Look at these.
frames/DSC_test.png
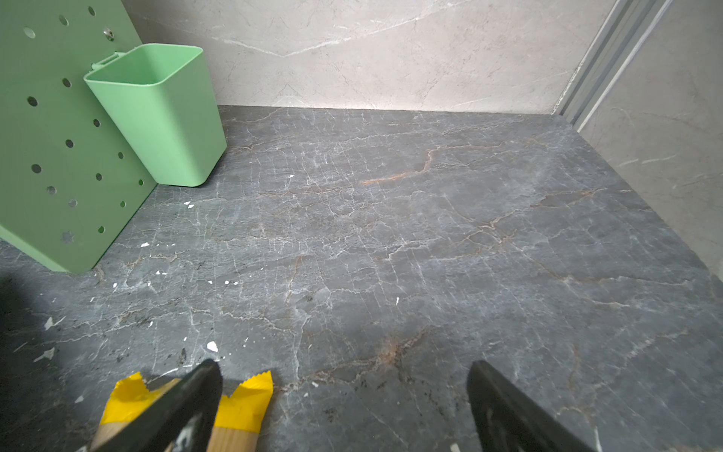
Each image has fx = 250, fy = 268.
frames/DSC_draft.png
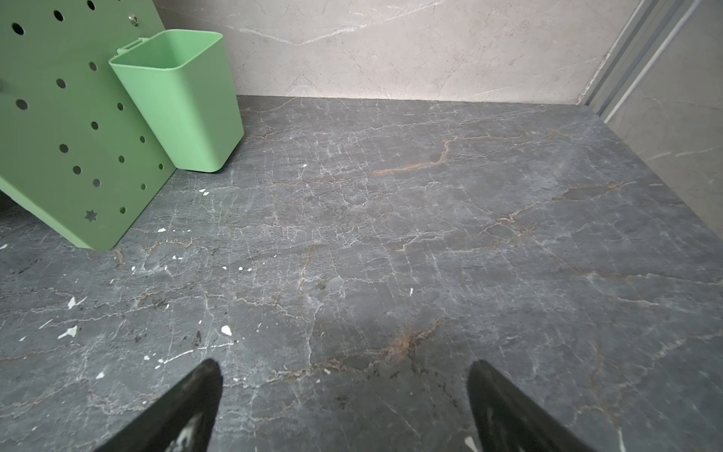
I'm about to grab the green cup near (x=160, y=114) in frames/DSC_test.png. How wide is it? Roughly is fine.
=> 9 centimeters
